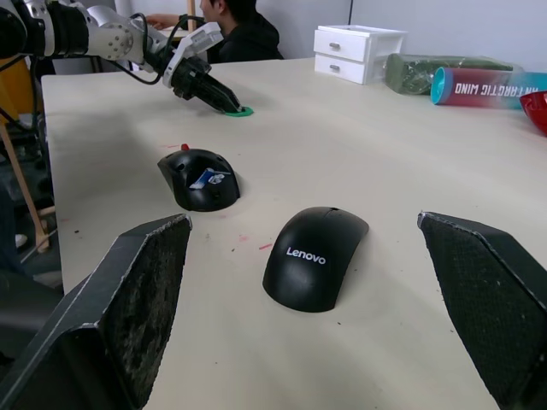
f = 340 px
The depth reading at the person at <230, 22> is 48.3 in.
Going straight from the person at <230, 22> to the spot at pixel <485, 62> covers 35.9 in.
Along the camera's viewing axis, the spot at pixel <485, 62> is 24.8 in out.
